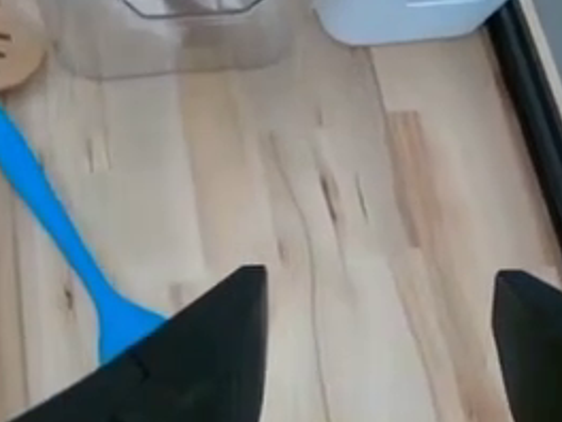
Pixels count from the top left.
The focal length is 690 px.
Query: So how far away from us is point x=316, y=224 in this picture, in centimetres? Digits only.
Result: 41.5
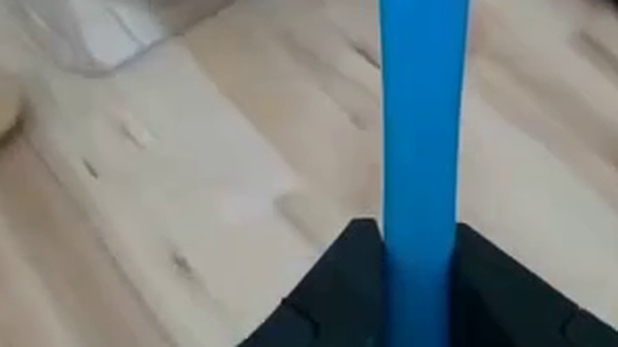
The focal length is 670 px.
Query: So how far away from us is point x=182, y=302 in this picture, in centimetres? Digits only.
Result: 32.0
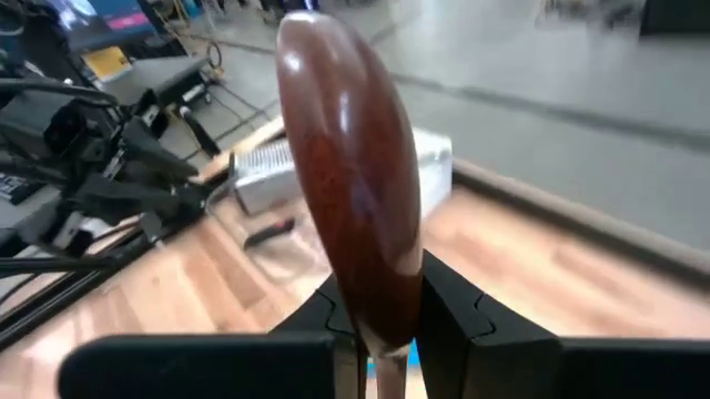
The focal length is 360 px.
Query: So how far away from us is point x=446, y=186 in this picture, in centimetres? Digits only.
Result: 53.6
